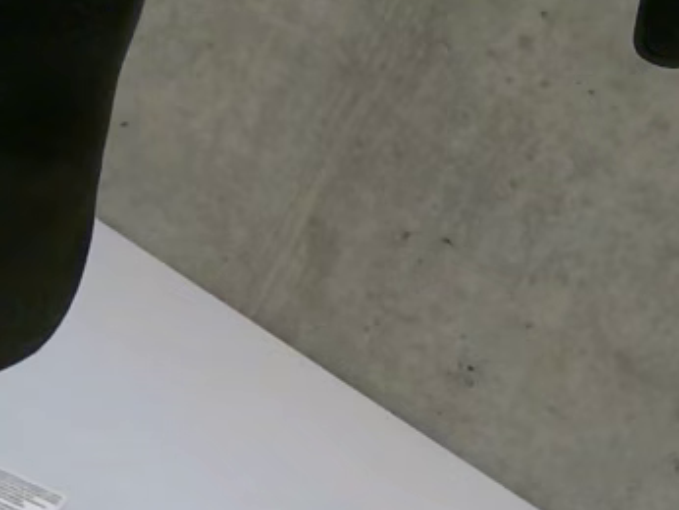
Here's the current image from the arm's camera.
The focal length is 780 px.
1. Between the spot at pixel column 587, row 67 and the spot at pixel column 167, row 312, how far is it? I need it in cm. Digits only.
42
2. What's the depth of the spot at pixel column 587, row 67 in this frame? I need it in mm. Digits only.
628
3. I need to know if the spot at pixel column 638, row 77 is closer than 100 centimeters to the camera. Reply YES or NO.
YES
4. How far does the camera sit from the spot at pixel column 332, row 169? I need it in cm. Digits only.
72
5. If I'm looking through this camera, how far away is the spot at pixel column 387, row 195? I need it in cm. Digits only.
71
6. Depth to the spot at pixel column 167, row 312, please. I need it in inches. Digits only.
28
